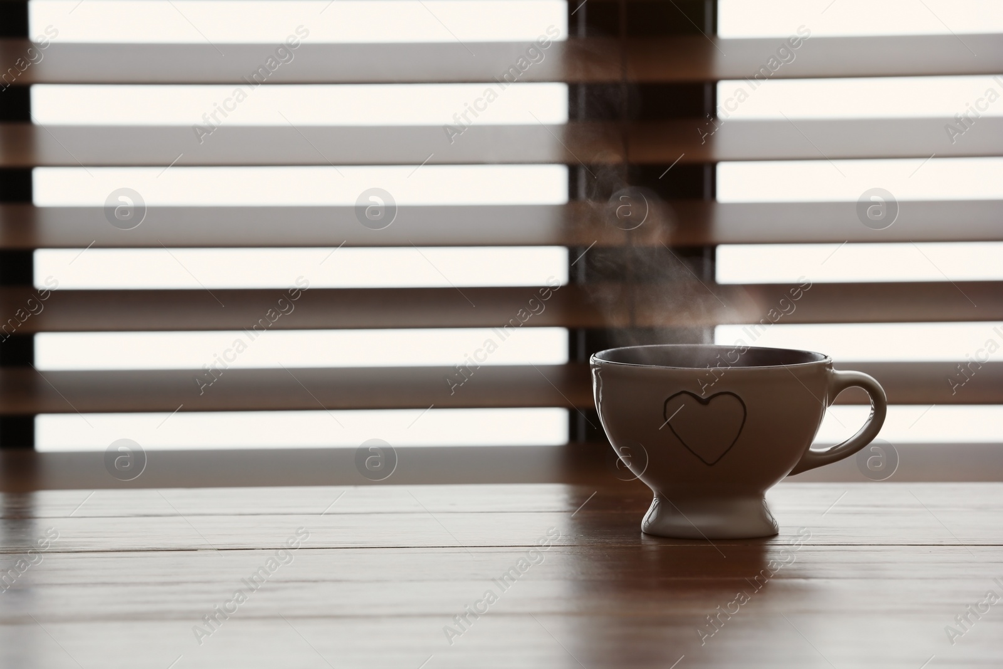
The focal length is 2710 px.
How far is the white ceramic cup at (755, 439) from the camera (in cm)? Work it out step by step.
Endpoints: (595, 407), (886, 407)
Real size ≈ 14.2 cm
Apparent size = 886 − 595 = 291 px
Depth = focal length × real size / apparent size = 2710 × 14.2 / 291 = 132.2 cm
